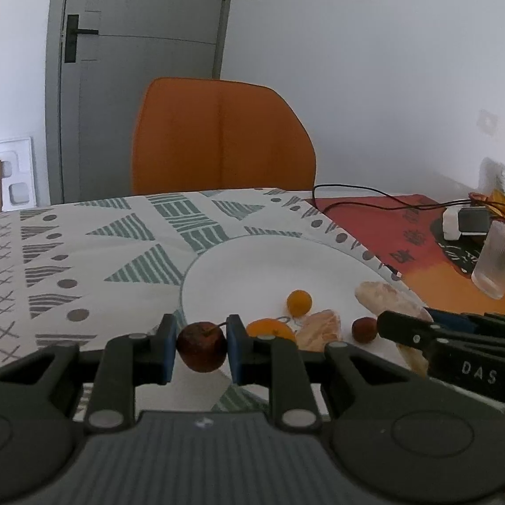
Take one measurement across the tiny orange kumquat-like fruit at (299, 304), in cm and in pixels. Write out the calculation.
Real size ≈ 2.6 cm
Opposite edges: (299, 289), (299, 318)
Apparent size = 318 - 289 = 29 px
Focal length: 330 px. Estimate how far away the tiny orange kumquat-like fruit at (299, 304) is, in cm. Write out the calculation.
Distance from the camera = focal length · real size / apparent size = 330 · 2.6 / 29 = 29.6 cm
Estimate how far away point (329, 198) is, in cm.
57.1
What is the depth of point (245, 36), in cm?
133.1
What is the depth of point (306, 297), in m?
0.28
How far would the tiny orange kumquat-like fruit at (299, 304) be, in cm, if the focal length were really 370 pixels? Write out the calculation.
Distance from the camera = focal length · real size / apparent size = 370 · 2.6 / 29 = 33.2 cm
